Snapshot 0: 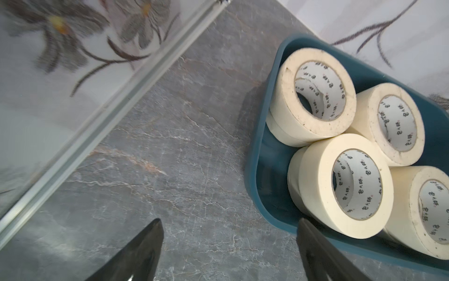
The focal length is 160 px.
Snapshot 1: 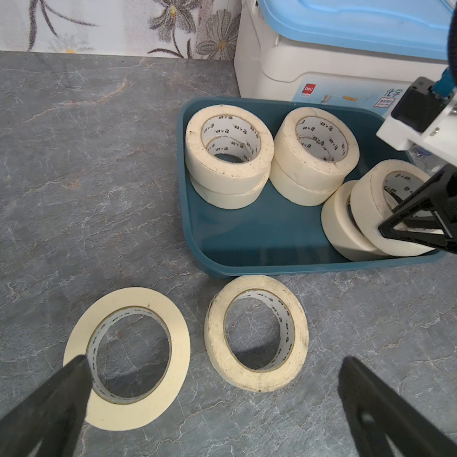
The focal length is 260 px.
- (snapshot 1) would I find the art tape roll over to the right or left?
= left
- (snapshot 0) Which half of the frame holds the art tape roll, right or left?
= right
